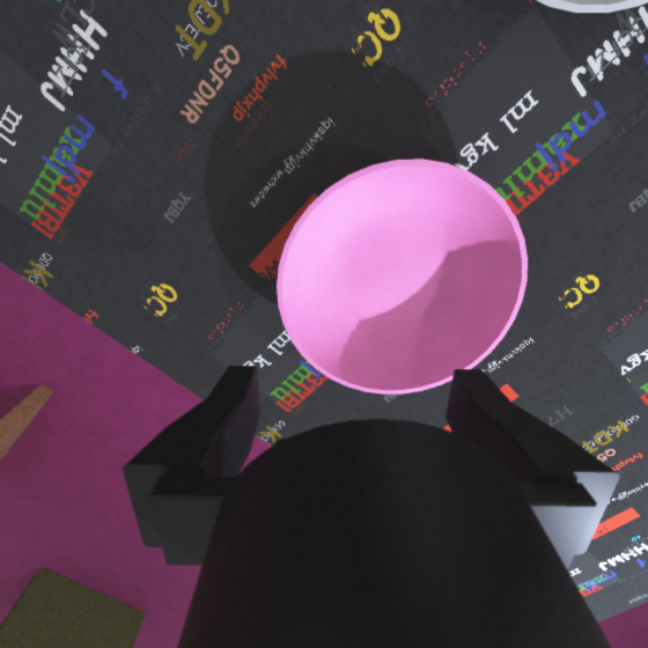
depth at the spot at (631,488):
341 millimeters
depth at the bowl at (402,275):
247 millimeters
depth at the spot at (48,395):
1266 millimeters
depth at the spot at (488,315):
236 millimeters
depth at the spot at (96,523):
1602 millimeters
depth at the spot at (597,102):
207 millimeters
